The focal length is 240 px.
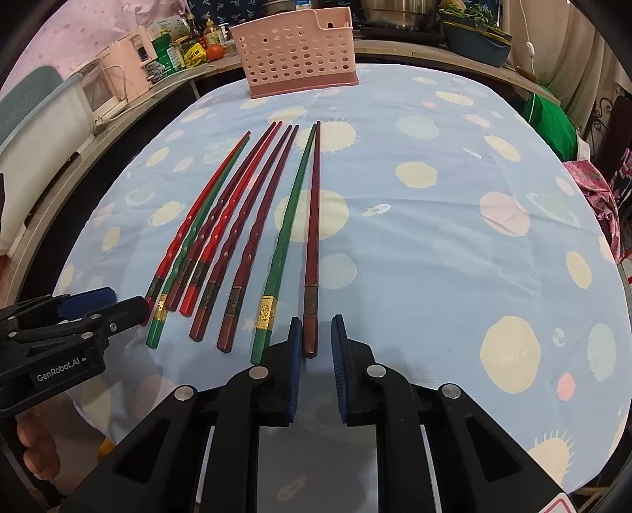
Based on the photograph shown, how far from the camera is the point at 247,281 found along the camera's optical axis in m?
0.15

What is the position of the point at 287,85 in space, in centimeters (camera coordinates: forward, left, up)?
(32.2, 5.0, 29.6)

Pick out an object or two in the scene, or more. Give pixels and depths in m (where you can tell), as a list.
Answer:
- tablecloth (454, 220): 0.151 m
- pink holder (294, 50)

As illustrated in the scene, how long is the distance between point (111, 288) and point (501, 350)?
0.950 feet

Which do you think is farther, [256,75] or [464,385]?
[256,75]

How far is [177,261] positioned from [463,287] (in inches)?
7.86

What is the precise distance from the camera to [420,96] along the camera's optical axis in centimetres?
26.9

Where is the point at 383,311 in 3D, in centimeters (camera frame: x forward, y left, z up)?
(12.9, -3.6, -2.5)

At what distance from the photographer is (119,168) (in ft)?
1.47

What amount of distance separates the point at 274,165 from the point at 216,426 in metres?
0.21

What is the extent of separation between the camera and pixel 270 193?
0.19 m

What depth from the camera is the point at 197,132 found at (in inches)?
11.79

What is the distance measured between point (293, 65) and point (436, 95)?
0.741 feet

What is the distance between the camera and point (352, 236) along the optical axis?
0.515 feet

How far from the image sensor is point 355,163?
19.6 centimetres

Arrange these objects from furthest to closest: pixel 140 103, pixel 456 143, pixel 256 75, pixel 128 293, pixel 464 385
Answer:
pixel 140 103, pixel 256 75, pixel 456 143, pixel 128 293, pixel 464 385

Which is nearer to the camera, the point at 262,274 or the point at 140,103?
the point at 262,274

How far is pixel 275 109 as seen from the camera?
0.29 m
